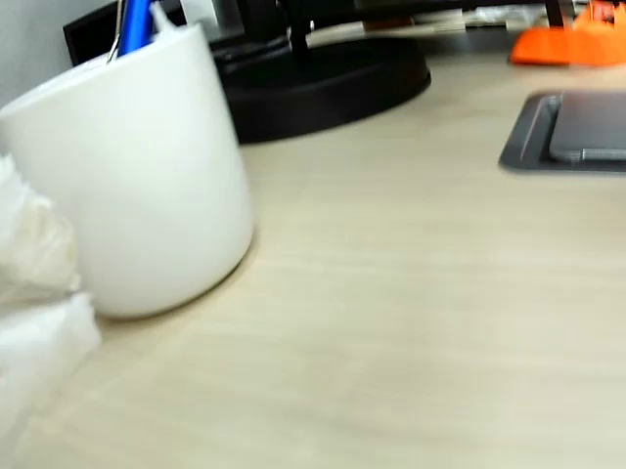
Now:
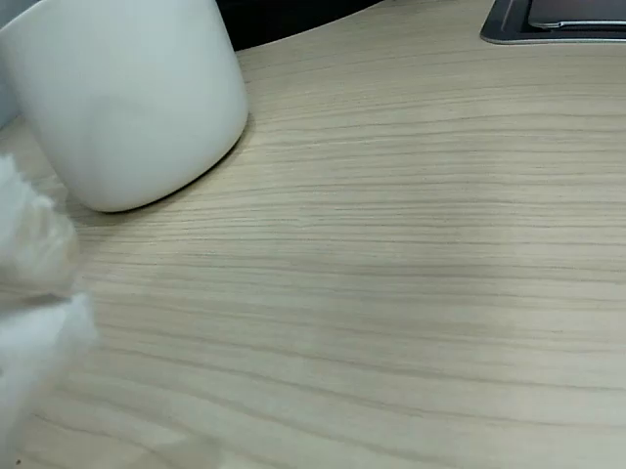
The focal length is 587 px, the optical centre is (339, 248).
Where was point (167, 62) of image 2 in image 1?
[175, 173]
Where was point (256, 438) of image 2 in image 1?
out of view
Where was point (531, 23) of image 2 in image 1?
[552, 151]
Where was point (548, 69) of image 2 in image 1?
[564, 210]
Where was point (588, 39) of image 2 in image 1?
[608, 174]
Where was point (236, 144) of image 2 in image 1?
[240, 261]
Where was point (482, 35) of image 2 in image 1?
[500, 163]
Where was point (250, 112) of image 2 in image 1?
[256, 226]
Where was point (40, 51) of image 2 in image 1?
[45, 141]
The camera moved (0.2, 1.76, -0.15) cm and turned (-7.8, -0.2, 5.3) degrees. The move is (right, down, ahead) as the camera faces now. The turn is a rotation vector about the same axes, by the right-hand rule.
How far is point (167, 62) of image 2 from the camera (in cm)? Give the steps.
Same point in image 1: (175, 173)
Lens distortion: too large to triangulate
Depth: about 16.7 cm
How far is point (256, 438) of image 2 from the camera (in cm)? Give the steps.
Same point in image 1: out of view, so can't triangulate
Depth: about 10.2 cm
